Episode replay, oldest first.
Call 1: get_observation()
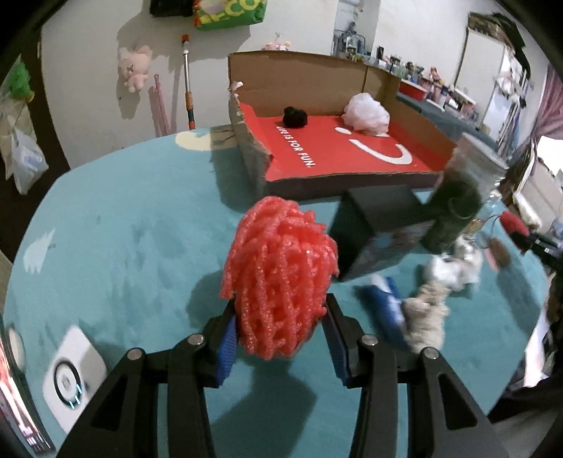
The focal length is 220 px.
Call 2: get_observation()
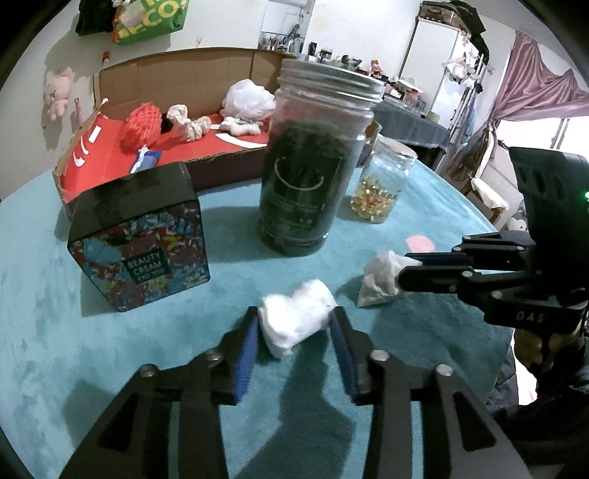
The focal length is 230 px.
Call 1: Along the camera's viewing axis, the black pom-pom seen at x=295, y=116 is 31.9 centimetres out.
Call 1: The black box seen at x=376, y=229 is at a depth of 12.0 centimetres.
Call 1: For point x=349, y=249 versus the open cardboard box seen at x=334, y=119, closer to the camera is point x=349, y=249.
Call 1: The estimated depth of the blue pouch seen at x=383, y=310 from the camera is 14.3 centimetres.
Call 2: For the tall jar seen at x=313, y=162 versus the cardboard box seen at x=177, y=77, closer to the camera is the tall jar.
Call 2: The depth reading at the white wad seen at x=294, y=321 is 10.4 centimetres.
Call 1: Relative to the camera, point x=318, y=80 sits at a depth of 32.4 centimetres.
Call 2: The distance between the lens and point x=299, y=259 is 16.3 centimetres.
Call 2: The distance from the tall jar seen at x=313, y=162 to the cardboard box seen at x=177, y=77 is 35.2 centimetres.
